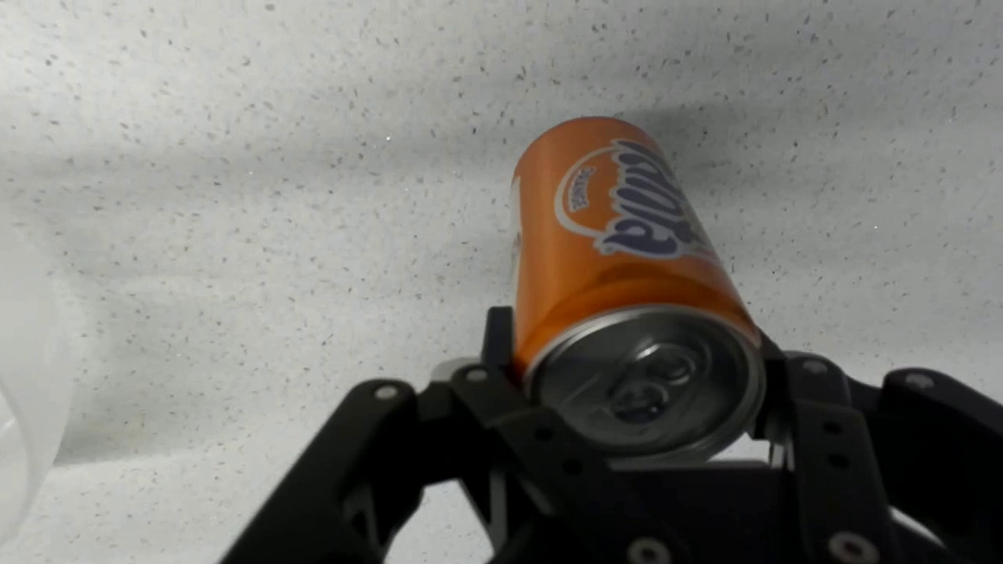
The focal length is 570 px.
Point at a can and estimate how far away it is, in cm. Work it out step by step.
Location: (639, 359)
Edges: (514, 356), (712, 248)
Size in the image = sqrt((712 - 514)**2 + (356 - 248)**2) = 226 px
True size ~ 5.6 cm
Depth = focal length * true size / size in the image = 570 * 5.6 / 226 = 14.1 cm
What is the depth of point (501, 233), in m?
0.28
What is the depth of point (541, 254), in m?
0.15
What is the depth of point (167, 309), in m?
0.28
